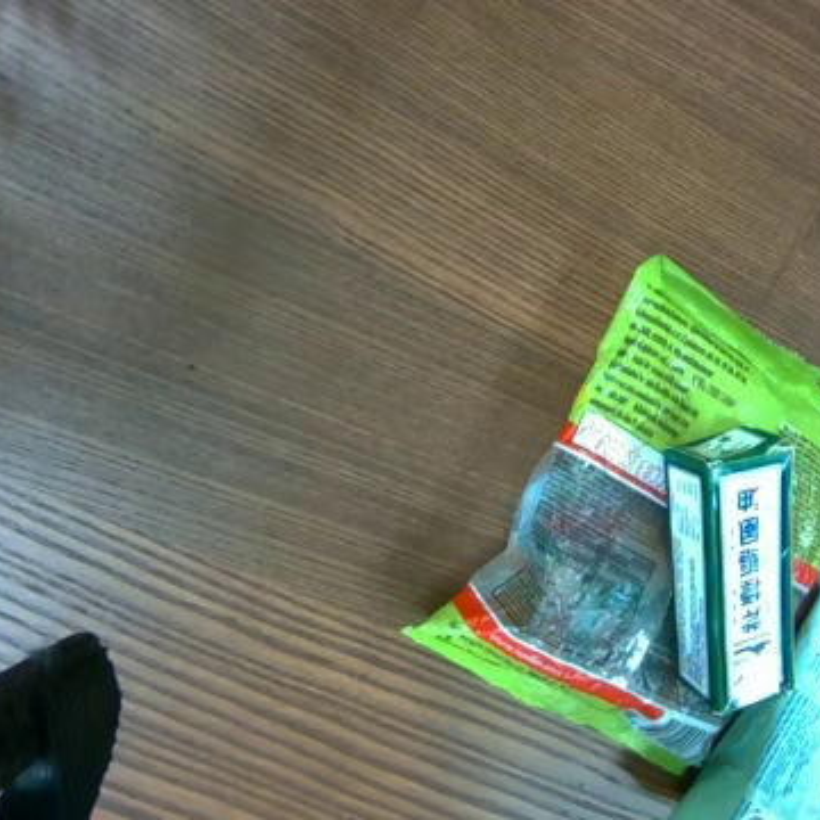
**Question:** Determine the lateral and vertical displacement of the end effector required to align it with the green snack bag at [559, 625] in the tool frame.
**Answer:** 2.5 cm to the right; 10.4 cm down

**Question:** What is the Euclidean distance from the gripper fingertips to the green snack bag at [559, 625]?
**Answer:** 16.4 cm

